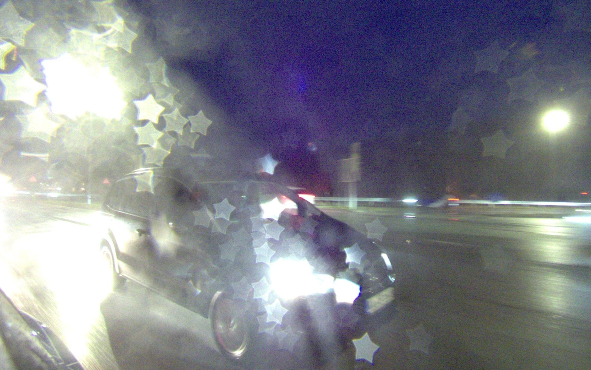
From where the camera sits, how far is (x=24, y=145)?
36.4m

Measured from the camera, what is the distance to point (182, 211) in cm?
579

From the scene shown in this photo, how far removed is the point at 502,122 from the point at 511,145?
1290 mm

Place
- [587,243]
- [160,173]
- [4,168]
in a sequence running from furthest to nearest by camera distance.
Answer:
1. [4,168]
2. [587,243]
3. [160,173]

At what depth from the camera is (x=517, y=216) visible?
637 inches

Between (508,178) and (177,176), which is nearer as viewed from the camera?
(177,176)

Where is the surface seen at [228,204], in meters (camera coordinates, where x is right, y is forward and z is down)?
(-0.93, 4.62, 0.30)

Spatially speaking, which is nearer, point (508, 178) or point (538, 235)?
point (538, 235)

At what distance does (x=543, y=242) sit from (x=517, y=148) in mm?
10228

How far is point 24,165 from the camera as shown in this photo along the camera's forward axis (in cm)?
3669

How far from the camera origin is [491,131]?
663 inches

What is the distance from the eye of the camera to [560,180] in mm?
71042

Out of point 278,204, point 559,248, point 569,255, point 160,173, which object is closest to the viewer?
point 160,173

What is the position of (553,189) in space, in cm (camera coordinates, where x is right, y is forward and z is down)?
(6163, 7210, 126)

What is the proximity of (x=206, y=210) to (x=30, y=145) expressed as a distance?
4391 cm

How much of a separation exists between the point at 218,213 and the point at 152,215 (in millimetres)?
961

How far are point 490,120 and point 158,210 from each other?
1791cm

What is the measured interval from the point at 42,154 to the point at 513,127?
156 feet

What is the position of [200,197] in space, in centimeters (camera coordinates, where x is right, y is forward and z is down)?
(-148, 500, 22)

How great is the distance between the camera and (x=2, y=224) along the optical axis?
512 inches

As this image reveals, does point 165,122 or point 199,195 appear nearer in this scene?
point 165,122

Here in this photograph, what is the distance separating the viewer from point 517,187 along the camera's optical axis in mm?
16313

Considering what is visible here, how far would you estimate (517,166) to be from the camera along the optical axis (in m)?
16.3
